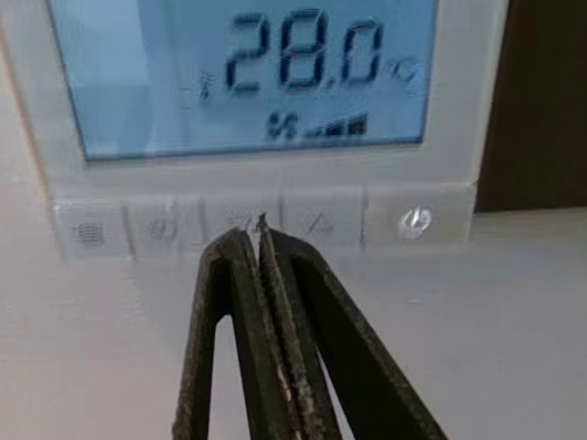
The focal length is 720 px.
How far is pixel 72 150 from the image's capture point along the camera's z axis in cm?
13.3

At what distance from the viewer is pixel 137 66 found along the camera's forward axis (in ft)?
0.410

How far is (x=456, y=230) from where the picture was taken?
0.478ft

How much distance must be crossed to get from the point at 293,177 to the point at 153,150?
0.088 feet

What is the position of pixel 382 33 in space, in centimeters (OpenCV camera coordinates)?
(1.4, -3.0, 12.5)

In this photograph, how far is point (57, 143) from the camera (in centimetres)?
13.2

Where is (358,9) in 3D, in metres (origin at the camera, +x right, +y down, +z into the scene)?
(0.009, -0.033, 0.122)

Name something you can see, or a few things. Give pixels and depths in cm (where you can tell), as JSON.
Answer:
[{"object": "buttons", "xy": [262, 223]}, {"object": "panel", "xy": [245, 54], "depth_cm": 12.5}]

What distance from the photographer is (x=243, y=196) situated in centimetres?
14.0

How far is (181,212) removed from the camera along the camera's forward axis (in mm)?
142

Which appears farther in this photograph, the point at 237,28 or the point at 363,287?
the point at 363,287

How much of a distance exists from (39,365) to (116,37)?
0.103 metres

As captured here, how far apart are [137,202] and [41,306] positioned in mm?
54

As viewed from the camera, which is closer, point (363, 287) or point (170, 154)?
point (170, 154)

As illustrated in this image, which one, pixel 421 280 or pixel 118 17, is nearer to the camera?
pixel 118 17

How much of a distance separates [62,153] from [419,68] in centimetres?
6.5

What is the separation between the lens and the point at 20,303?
173mm

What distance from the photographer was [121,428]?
20.2 centimetres
